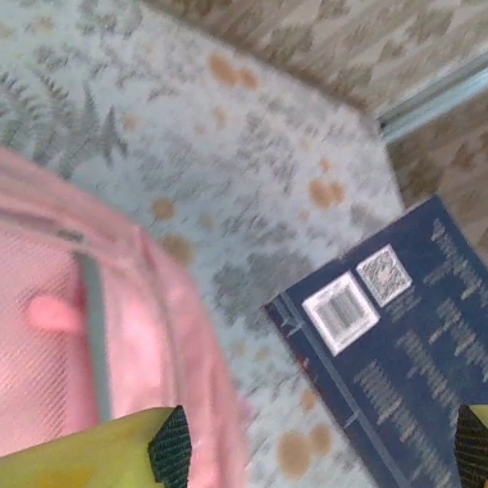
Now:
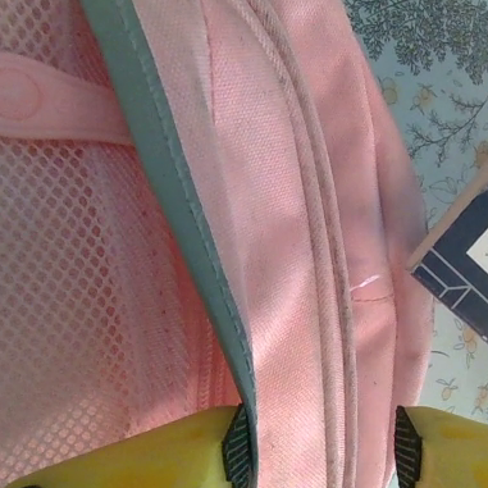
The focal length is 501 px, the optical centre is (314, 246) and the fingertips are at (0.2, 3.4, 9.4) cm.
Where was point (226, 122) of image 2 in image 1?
[130, 333]
